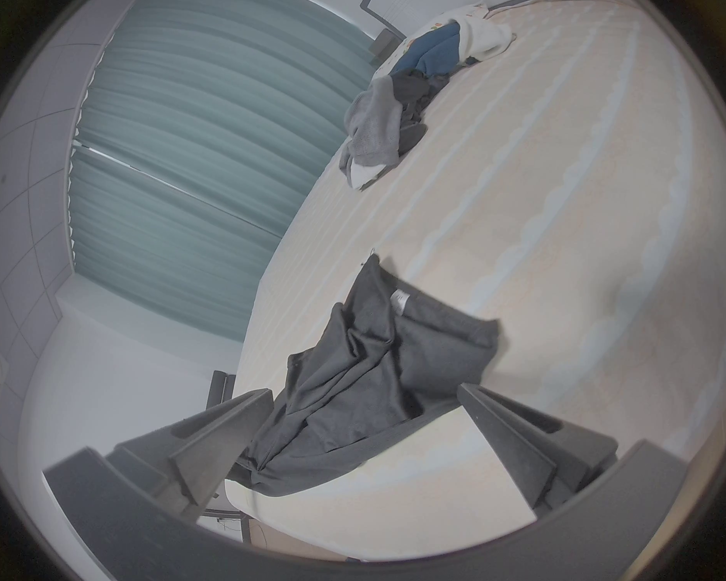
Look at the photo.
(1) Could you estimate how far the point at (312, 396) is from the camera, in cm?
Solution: Close to 20.5 centimeters.
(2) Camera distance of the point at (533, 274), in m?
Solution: Somewhere near 0.103 meters.
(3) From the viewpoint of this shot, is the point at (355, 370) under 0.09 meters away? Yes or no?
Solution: No.
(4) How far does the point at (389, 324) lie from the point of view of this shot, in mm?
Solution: I'd estimate 171 millimeters.
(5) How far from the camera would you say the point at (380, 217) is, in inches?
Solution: Roughly 11.2 inches from the viewpoint.
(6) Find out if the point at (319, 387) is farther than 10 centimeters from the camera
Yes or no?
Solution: Yes.
